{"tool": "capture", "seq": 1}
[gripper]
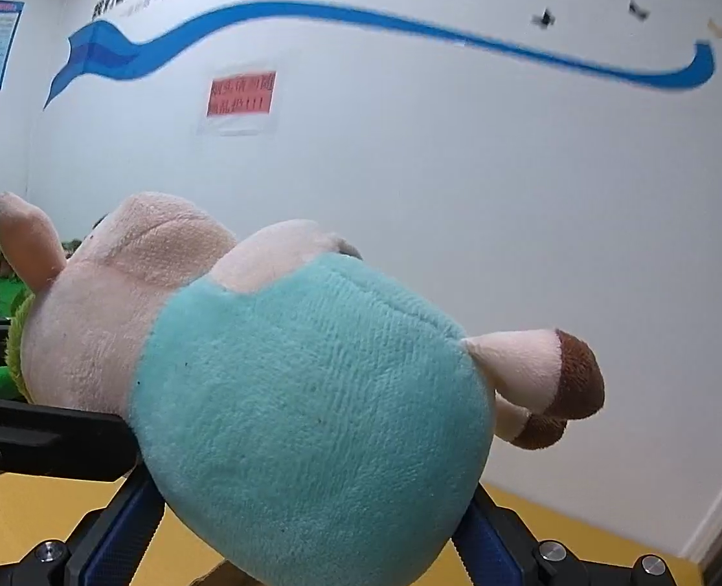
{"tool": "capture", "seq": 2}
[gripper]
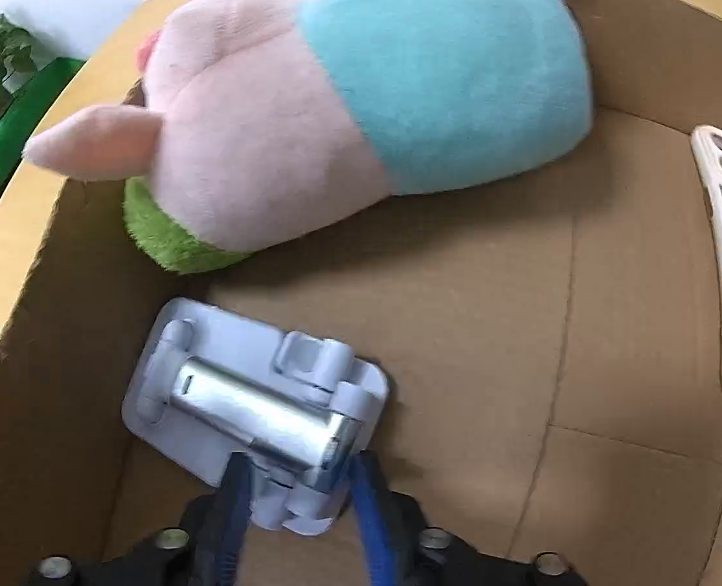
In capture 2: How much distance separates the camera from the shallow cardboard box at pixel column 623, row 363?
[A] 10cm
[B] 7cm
A
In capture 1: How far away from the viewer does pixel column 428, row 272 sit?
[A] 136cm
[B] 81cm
B
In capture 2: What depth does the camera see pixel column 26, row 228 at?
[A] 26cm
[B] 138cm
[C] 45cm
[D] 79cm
A
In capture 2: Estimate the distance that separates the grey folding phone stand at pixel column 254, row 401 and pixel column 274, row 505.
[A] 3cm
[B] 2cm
A
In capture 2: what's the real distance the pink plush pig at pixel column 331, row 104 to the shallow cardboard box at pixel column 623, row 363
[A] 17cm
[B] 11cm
B
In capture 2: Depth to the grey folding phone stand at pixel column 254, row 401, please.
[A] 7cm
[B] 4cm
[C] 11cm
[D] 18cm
C
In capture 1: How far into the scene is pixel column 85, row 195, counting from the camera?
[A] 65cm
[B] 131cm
B
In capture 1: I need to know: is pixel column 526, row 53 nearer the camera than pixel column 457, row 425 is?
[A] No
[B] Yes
A
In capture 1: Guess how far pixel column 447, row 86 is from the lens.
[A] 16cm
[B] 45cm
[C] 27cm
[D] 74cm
D
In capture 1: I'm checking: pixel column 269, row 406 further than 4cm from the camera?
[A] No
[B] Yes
B
